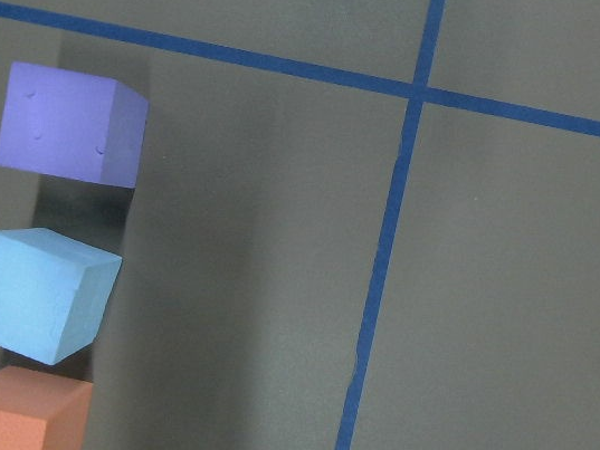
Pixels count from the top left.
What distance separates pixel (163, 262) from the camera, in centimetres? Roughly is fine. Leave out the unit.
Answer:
36
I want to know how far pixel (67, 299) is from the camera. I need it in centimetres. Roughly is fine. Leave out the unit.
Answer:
29
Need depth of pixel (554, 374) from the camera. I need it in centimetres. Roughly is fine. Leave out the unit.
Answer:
35
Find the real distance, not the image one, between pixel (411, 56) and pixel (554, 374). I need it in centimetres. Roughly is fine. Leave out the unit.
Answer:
24
